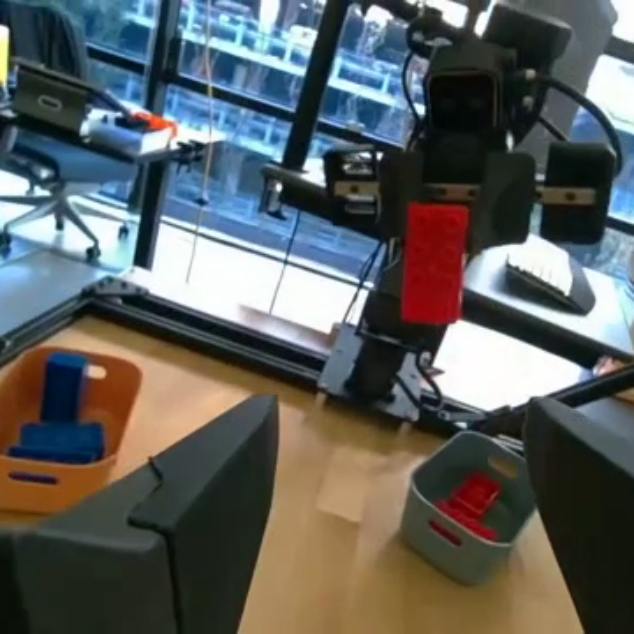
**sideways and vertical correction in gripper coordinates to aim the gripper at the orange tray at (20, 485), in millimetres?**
251 mm to the left and 194 mm down.

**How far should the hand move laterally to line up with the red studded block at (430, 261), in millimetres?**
31 mm to the right.

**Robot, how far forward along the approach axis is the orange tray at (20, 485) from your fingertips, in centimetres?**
24.5 cm.

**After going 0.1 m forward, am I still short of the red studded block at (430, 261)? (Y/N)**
Y.

